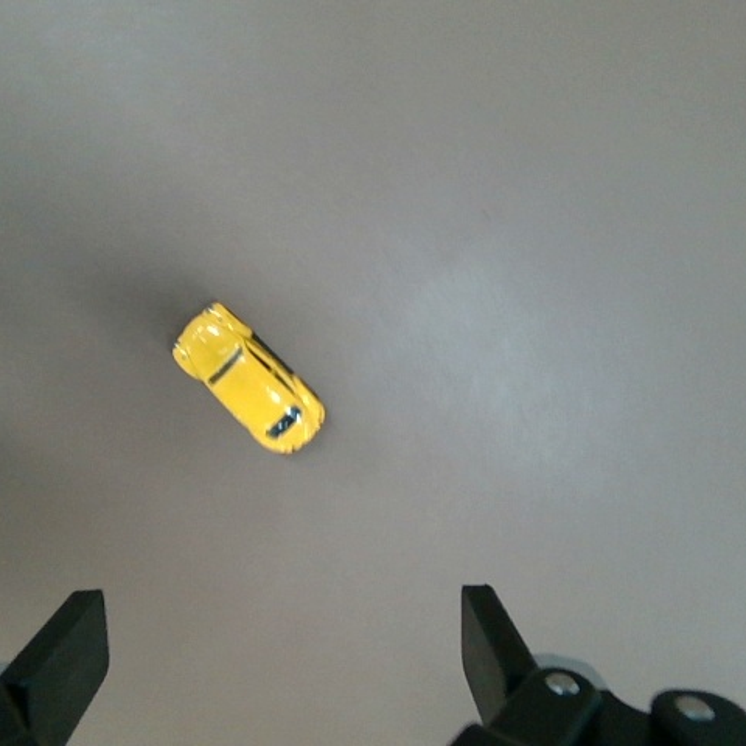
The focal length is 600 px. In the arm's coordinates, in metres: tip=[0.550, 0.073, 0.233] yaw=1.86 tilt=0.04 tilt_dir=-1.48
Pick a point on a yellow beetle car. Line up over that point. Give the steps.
Yellow beetle car: pixel (216, 350)
Where the gripper would land: (321, 429)
Offset right in the picture ≈ -0.058 m
Offset up in the picture ≈ 0.054 m
Picture right, in the arm's axes = (cos(yaw), sin(yaw)) = (cos(1.86), sin(1.86)) = (-0.285, 0.958)
Picture up, in the arm's axes = (-sin(yaw), cos(yaw)) = (-0.958, -0.285)
Move = offset right · picture right + offset up · picture up = -0.058 · (-0.285, 0.958) + 0.054 · (-0.958, -0.285) = (-0.035, -0.071) m
New position = tip + move = (0.550, 0.073) + (-0.035, -0.071) = (0.515, 0.002) m
Distance to move = √((-0.035)² + (-0.071)²) = 0.079 m
Lined up already (within 0.02 m)? 0.079 ≥ 0.02, so no
